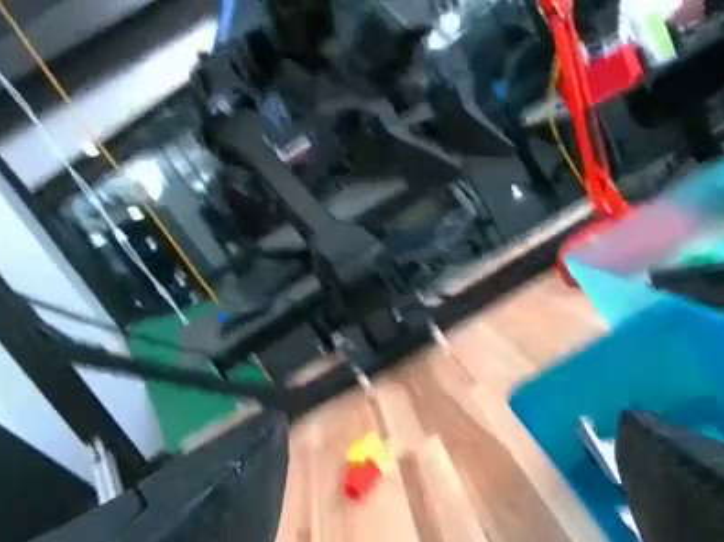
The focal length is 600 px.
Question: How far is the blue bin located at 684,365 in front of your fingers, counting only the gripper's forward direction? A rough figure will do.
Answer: The forward distance from the fingertips along the gripper's pointing direction to the blue bin located at 684,365 is 26 cm.

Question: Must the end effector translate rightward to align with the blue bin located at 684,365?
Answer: Yes

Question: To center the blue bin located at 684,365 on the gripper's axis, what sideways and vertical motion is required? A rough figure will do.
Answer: The in-plane displacement from the gripper axis to the blue bin located at 684,365 amounts to 17 cm right and 10 cm down.

